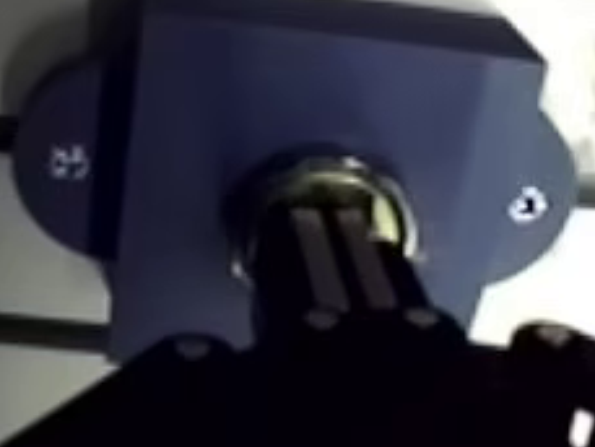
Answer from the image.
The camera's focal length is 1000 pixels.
<question>what is distance of the dark blue housing near <196, 149> to the camera
Measure in cm. Just the number.</question>
<answer>17.9</answer>
<question>what is distance of the spot at pixel <216, 74> to the camera
Measure in cm. Just the number.</question>
<answer>17.3</answer>
<question>what is distance of the spot at pixel <401, 27> to the camera
Measure in cm. Just the number.</question>
<answer>18.3</answer>
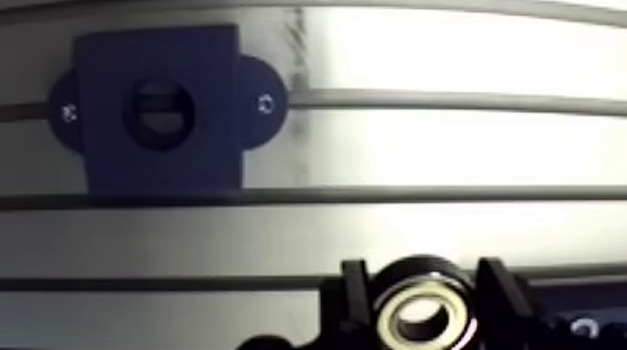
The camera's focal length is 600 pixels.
<question>what is distance of the dark-blue flanged housing block near <158, 108> to the camera
Measure in cm. Just the number.</question>
<answer>27.8</answer>
<question>what is distance of the slotted aluminium bench near <565, 150> to the camera
Measure in cm. Just the number.</question>
<answer>30.8</answer>
<question>what is distance of the spot at pixel <471, 246> to the camera
Measure in cm. Just the number.</question>
<answer>32.3</answer>
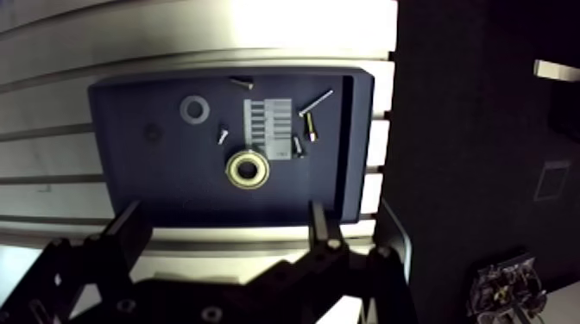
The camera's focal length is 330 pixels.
<question>what is distance of the bearing near <249, 170> to the camera
Measure in cm. Just the number.</question>
<answer>26.7</answer>
<question>what is distance of the flat washer near <194, 109> to the camera
Measure in cm. Just the number.</question>
<answer>24.2</answer>
<question>what is distance of the dark tray near <129, 172> to the camera
Measure in cm. Just the number.</question>
<answer>26.1</answer>
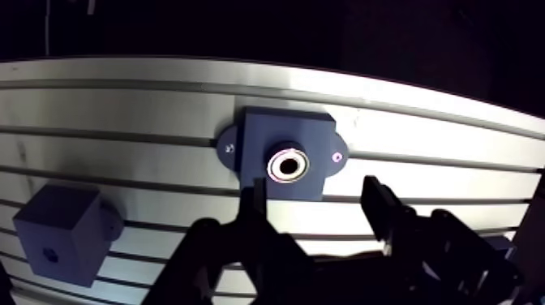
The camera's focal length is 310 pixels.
<question>what is distance of the spot at pixel <193, 181> to the camera
Measure in cm. Just the number.</question>
<answer>29.2</answer>
<question>what is distance of the bearing near <288, 165> to the camera
Measure in cm. Just the number.</question>
<answer>26.2</answer>
<question>what is distance of the spot at pixel <33, 98> to the camera
Measure in cm. Just the number.</question>
<answer>24.8</answer>
